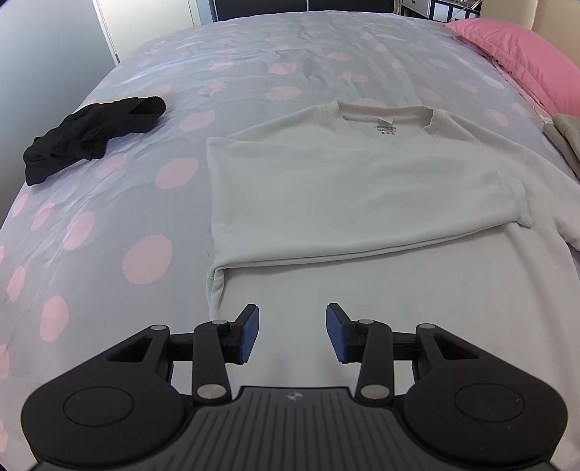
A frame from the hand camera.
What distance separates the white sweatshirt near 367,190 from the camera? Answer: 342 mm
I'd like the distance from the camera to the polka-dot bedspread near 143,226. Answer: 335 mm
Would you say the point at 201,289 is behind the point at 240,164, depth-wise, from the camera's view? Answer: no
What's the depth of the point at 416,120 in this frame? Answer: 417 mm
